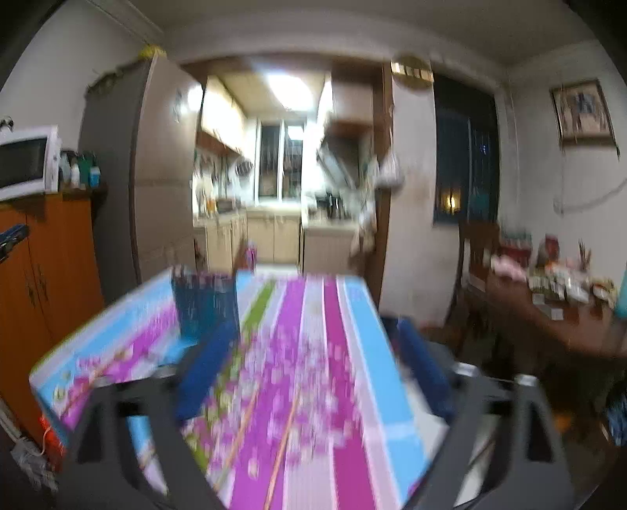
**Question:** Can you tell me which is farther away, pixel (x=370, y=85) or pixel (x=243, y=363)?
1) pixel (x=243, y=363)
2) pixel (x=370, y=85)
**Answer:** 2

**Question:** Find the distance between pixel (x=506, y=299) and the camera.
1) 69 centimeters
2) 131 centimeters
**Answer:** 1

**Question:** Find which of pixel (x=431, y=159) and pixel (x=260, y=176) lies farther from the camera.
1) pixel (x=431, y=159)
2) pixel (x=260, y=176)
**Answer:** 2

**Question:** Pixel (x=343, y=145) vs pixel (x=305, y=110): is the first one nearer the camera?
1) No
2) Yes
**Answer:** 2

